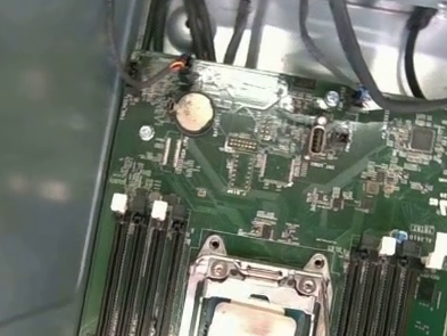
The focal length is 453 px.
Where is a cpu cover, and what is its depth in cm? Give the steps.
Location: (258, 282)
Endpoints: (178, 332), (328, 328)
Apparent span = √((328 − 178)² + (332 − 328)²) = 150 px
True span ≈ 7.8 cm
Depth = focal length × true span / apparent span = 453 × 7.8 / 150 = 23.6 cm
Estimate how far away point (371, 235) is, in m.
0.220
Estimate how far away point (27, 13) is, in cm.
13.6
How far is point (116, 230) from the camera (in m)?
0.234
